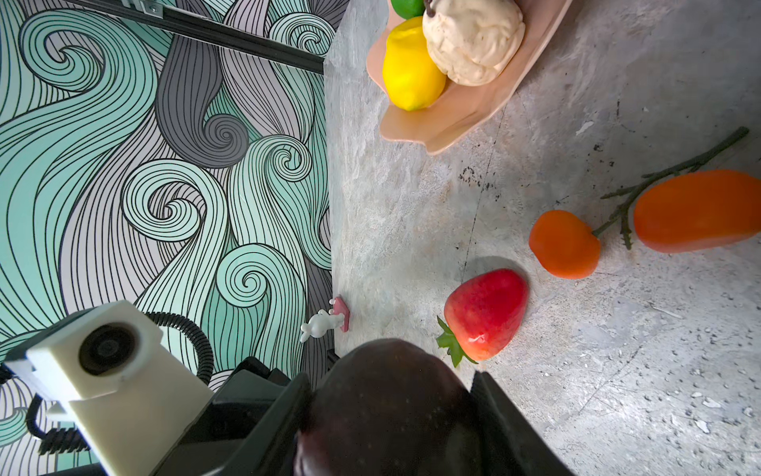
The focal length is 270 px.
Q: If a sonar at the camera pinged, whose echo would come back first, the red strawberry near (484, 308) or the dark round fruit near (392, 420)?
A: the dark round fruit
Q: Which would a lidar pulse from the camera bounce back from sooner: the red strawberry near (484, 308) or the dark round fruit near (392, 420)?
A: the dark round fruit
